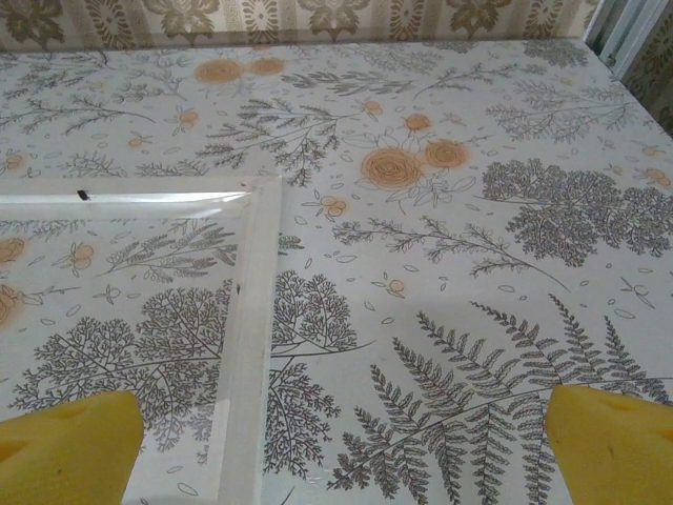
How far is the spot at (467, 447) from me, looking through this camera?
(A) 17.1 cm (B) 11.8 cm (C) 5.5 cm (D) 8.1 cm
A
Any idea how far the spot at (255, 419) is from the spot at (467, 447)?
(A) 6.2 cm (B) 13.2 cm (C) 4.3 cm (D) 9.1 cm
D
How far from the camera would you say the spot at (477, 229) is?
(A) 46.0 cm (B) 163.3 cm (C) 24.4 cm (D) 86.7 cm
C
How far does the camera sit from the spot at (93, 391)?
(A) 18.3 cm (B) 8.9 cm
A
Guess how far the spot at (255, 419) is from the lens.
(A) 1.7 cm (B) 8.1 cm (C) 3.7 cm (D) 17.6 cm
D
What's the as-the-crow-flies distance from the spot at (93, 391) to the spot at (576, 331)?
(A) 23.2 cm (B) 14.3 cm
A
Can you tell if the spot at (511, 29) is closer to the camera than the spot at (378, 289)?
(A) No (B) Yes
A
